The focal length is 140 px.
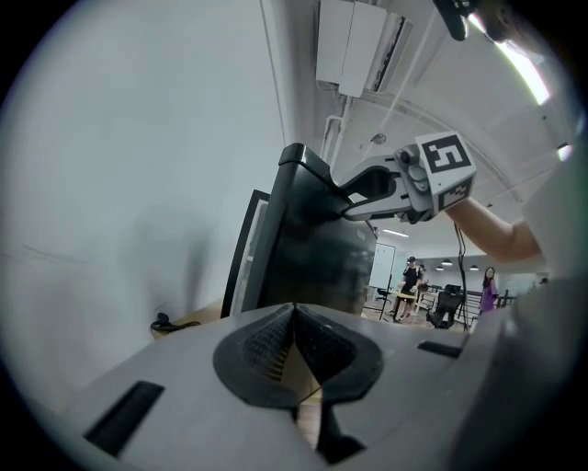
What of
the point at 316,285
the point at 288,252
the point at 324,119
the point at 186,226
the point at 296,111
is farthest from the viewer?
the point at 324,119

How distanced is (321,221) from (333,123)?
2.173 meters

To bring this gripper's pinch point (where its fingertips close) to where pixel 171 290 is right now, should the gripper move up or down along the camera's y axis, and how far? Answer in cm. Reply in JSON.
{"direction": "down", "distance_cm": 13.6}

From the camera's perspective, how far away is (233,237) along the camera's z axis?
77.8 cm

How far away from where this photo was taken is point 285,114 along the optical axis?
40.88 inches

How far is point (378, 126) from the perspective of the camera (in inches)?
76.44

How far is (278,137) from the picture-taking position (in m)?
1.073

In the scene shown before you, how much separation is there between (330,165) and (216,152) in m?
2.310

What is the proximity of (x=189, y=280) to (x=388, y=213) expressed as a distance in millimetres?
652

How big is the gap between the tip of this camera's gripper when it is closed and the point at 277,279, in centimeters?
3.7

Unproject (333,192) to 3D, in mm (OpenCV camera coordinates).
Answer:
(60, -65, 198)

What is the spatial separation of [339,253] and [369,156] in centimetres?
360.7

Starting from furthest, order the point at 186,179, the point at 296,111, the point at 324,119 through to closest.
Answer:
the point at 324,119, the point at 296,111, the point at 186,179

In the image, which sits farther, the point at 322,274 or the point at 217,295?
the point at 217,295

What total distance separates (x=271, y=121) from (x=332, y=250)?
1.090m

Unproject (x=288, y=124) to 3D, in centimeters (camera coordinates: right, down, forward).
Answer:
(-5.2, -118.6, 124.7)

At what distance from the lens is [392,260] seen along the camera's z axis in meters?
2.525

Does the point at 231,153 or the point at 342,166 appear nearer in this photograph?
the point at 231,153

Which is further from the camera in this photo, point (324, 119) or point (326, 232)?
point (324, 119)

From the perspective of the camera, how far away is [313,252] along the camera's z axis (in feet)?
0.569

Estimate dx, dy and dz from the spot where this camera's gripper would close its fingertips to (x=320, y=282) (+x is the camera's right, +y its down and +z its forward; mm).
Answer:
(31, 14, 80)

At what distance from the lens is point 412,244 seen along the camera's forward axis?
16.133ft

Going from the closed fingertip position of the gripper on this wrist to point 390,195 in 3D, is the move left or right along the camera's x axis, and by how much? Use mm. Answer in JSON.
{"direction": "right", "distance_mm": 128}

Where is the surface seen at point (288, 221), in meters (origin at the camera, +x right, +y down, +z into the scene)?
(-0.004, -0.015, 0.142)

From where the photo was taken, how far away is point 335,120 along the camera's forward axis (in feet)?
5.067

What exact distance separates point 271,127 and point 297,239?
1101 mm

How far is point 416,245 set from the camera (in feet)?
15.975
